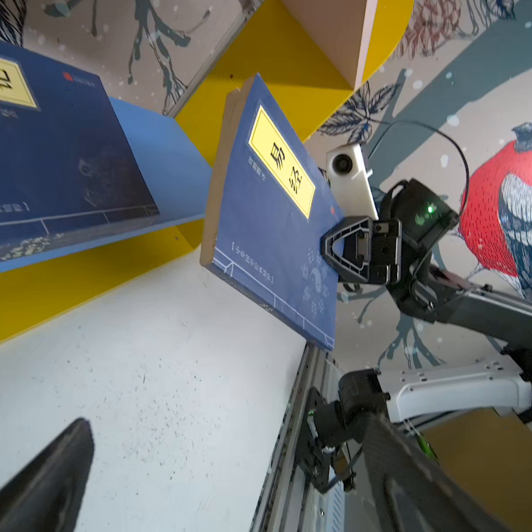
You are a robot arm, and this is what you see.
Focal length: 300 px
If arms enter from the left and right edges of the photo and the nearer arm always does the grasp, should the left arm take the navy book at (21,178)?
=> Yes.
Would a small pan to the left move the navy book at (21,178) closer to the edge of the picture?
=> No.
